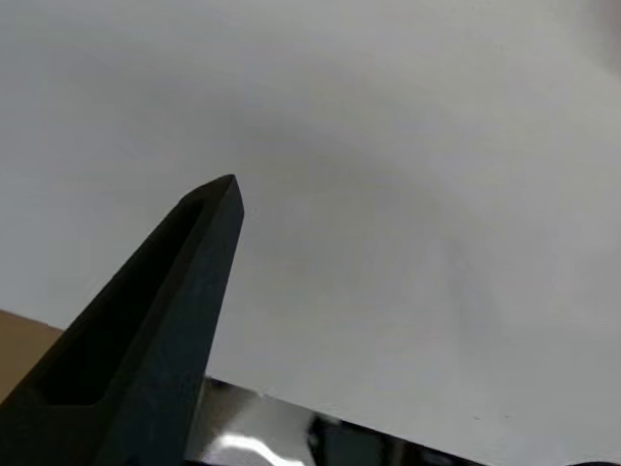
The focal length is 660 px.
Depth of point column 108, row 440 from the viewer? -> It's 7.5 cm away.
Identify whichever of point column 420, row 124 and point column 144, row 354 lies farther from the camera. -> Farther: point column 420, row 124
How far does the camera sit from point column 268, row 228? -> Estimated at 27.6 cm.
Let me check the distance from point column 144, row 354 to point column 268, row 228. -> They're about 19.2 cm apart.
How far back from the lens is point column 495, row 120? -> It's roughly 25.7 cm from the lens.
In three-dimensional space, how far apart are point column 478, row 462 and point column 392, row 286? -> 11.2 cm or so.
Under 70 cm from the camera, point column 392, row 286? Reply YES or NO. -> YES
